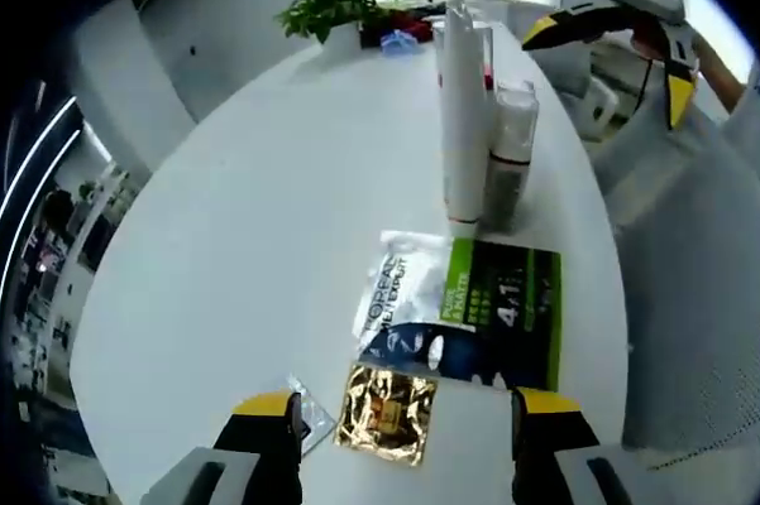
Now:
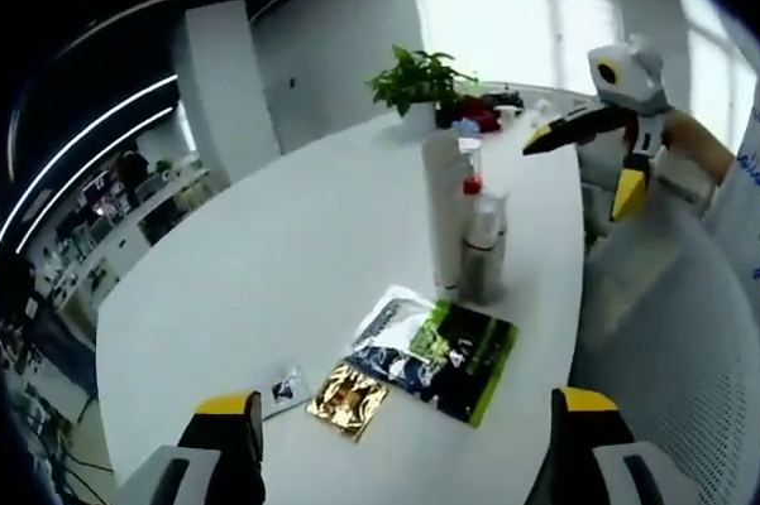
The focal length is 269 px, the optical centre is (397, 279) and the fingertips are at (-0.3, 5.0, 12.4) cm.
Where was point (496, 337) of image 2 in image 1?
[541, 273]
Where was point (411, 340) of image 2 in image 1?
[440, 304]
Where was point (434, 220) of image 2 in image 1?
[460, 125]
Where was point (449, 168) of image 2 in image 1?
[473, 53]
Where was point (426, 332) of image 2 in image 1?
[457, 288]
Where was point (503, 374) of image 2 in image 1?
[563, 318]
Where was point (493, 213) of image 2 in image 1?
[531, 113]
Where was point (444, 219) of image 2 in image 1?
[471, 123]
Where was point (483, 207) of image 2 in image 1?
[516, 106]
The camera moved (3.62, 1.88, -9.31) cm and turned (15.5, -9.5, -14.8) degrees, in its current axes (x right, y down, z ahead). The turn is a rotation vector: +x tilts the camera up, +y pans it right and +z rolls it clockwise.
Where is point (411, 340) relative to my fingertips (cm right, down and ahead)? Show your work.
Same point in image 1: (440, 304)
Lens distortion: small
Without the rotation = (440, 304) rotated by (-15.5, 9.5, 14.8) degrees = (473, 401)
Shift in x = 473 - 411 = 62 px
Pixels from centre = 473 - 397 = 76 px
Depth = (focal length · move right - pixels from centre · move ahead) / shift = (269 · 3.62 - 76 · (-9.31)) / 62 = (973.78 - (-707.56)) / 62 = 1681.34 / 62 = 27.1 cm
Right of the camera = (x - centre x) · depth / focal length = (411 - 397) · 27.1 / 269 = 1.4 cm
Down from the camera = (y - centre y) · depth / focal length = (340 - 279) · 27.1 / 269 = 6.1 cm
From the fingertips = (right, down, depth) - fingertips = (1.4, 6.1, 27.1) - (-0.3, 5.0, 12.4) = (1.7, 1.1, 14.7) cm
Between the fingers? no
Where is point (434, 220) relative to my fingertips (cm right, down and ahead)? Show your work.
Same point in image 1: (460, 125)
Lens distortion: large, but it has little effect on this depth
Without the rotation = (460, 125) rotated by (-15.5, 9.5, 14.8) degrees = (528, 229)
Shift in x = 528 - 434 = 94 px
Pixels from centre = 528 - 397 = 131 px
Depth = (focal length · move right - pixels from centre · move ahead) / shift = (269 · 3.62 - 131 · (-9.31)) / 94 = (973.78 - (-1219.61)) / 94 = 2193.39 / 94 = 23.3 cm
Right of the camera ≈ 3.3 cm
Down from the camera ≈ -5.3 cm
From the fingertips = (right, down, depth) - fingertips = (3.3, -5.3, 23.3) - (-0.3, 5.0, 12.4) = (3.6, -10.3, 10.9) cm
Between the fingers? no
